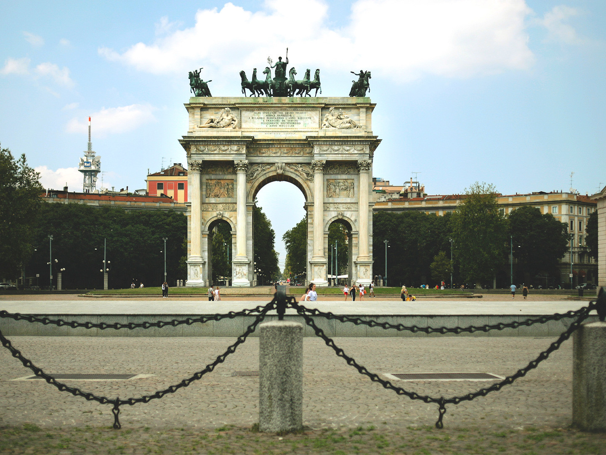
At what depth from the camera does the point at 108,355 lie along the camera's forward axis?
1426 centimetres

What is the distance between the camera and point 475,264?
80.6 meters

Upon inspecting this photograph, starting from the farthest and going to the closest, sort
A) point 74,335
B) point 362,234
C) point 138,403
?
1. point 362,234
2. point 74,335
3. point 138,403

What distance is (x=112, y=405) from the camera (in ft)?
28.4

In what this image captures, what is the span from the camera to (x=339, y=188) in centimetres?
6116

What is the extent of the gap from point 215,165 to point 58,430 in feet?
177

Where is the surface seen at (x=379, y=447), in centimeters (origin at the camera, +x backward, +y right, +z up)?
(-658, 77, -221)

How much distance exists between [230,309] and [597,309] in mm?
19966

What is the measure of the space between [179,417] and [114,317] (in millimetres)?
11270

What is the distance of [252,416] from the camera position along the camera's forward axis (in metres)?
7.96

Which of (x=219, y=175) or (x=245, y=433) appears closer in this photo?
(x=245, y=433)

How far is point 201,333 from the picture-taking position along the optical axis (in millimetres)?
19247

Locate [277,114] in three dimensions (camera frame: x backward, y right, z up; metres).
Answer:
(-60.08, -2.36, 10.41)

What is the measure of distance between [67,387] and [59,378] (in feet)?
11.9

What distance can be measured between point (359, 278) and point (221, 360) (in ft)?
169

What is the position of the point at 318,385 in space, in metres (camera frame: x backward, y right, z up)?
(-10.27, 0.25, -2.48)

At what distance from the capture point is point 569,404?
8.66m

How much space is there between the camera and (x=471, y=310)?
24.6 metres

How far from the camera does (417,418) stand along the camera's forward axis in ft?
26.1

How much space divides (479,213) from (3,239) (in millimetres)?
53756

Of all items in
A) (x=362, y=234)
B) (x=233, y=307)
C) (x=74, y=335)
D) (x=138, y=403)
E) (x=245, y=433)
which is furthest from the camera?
(x=362, y=234)

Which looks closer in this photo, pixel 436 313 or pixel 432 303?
pixel 436 313

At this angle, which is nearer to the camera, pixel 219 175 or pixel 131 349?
pixel 131 349
